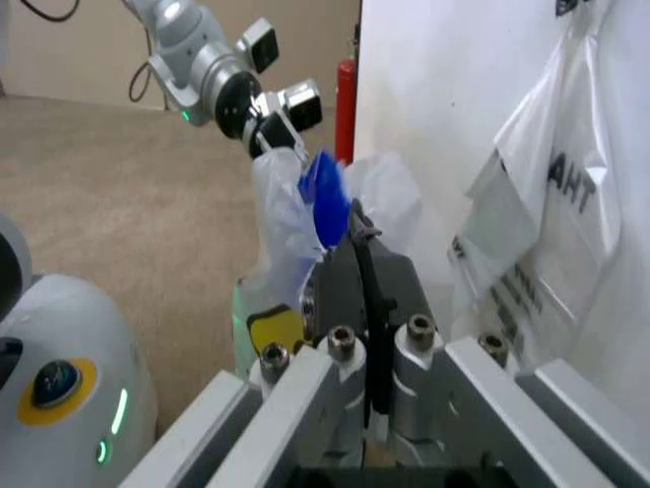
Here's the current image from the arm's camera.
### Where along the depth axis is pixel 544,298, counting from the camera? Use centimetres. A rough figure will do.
Estimated at 45 centimetres.

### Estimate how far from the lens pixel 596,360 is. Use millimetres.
The depth is 396 millimetres.

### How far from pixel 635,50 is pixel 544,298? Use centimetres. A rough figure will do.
Close to 24 centimetres.

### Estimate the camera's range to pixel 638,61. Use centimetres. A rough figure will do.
Roughly 34 centimetres.

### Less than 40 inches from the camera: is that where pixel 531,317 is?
Yes

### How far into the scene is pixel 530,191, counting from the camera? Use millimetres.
440 millimetres or so.

